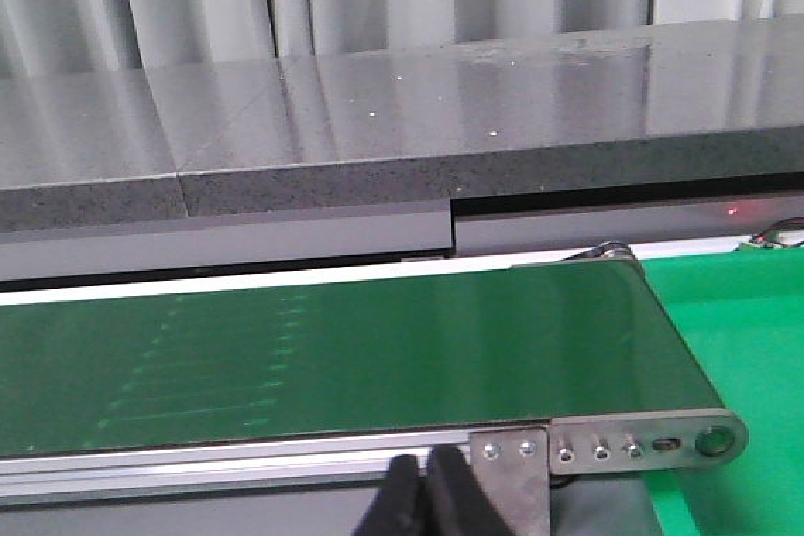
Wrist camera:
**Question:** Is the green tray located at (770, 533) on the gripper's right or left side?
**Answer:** Right

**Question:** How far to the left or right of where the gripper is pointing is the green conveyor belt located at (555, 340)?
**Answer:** Right: 0.063 metres

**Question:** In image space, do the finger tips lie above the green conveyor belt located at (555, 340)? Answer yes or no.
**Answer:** No

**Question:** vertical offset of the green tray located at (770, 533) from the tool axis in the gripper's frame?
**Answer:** Down: 0.133 metres

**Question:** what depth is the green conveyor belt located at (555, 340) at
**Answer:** 0.348 metres

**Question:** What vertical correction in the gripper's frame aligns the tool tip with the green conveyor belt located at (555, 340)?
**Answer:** Down: 0.064 metres

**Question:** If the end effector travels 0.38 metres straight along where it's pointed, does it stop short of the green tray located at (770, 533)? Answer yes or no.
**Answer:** No

